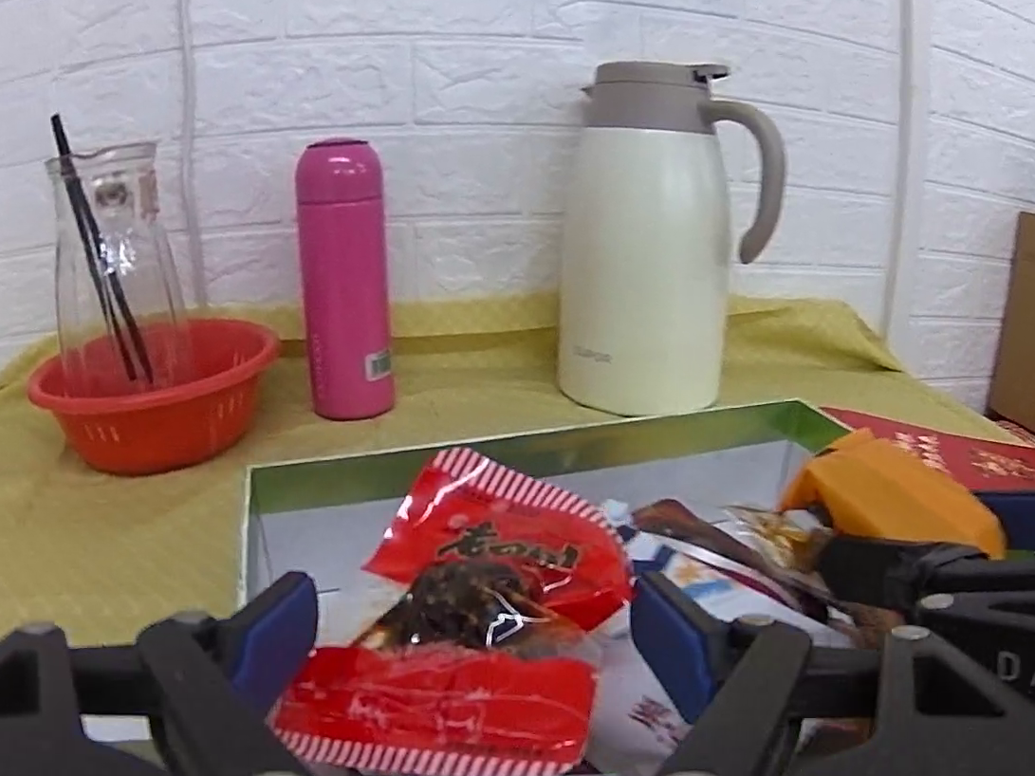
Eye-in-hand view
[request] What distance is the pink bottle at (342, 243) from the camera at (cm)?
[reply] Roughly 46.9 cm
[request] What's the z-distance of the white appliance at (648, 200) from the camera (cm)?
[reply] Roughly 46.7 cm
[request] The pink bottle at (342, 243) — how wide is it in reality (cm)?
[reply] Roughly 6.0 cm
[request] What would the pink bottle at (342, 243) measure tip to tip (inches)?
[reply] Roughly 7.9 in
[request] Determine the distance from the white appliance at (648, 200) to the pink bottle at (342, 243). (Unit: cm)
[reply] Roughly 21.3 cm
